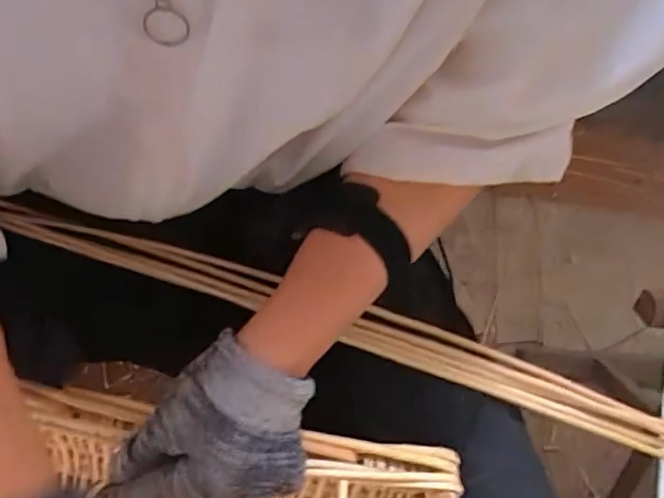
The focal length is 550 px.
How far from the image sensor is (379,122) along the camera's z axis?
1.033 ft

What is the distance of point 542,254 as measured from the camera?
0.900m

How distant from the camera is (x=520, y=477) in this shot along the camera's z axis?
37.0 cm

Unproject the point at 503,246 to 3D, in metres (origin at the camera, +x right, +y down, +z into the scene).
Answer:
(0.255, -0.003, 0.883)

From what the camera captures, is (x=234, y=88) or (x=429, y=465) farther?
(x=429, y=465)

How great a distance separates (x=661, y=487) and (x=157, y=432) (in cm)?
43.1

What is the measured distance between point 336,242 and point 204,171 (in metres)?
0.085

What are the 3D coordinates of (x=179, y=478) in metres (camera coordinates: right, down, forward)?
(-0.078, 0.118, 0.271)

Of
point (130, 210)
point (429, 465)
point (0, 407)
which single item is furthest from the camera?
point (429, 465)

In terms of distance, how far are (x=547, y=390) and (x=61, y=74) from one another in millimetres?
361

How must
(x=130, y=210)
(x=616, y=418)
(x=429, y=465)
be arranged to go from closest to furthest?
(x=130, y=210) → (x=429, y=465) → (x=616, y=418)

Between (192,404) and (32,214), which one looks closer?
(192,404)

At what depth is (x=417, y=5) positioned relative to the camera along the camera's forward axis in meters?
0.240

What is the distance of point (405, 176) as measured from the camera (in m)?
0.335

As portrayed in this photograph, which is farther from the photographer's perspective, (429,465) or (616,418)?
(616,418)

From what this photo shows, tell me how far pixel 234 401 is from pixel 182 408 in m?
0.031

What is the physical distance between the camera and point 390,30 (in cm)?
25.0

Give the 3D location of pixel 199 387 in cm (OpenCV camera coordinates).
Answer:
(-6.9, 7.2, 27.8)

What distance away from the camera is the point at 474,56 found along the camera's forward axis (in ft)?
0.900

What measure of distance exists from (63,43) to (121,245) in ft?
0.601

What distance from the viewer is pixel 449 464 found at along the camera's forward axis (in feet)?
1.175

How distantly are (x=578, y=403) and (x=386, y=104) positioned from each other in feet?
0.811

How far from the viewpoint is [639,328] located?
87.7cm
